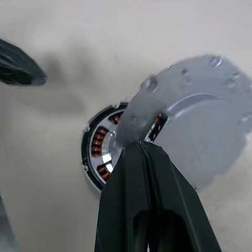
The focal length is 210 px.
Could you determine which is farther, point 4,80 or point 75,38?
point 75,38

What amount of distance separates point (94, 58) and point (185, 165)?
7.05 inches

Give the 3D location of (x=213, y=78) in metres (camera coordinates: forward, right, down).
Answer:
(0.102, 0.042, -0.023)

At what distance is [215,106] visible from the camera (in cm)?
10.5

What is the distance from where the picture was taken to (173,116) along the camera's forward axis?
9.9cm

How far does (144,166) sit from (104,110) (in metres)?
0.110

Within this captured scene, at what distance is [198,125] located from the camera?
0.348ft

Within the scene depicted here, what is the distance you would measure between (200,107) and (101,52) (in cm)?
17.8

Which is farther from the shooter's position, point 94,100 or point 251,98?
point 94,100

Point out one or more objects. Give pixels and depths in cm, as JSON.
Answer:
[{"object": "lid", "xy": [202, 121], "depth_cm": 10.6}]

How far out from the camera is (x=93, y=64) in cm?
23.8

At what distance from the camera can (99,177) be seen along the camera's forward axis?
0.158 m

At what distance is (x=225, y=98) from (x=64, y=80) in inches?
6.68

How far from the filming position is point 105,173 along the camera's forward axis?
6.26 inches

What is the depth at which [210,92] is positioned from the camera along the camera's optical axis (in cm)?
10.4

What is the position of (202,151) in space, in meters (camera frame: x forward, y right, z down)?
(0.113, 0.041, 0.014)

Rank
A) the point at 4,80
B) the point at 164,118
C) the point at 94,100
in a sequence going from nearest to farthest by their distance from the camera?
the point at 164,118, the point at 4,80, the point at 94,100

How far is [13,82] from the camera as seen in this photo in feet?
0.499
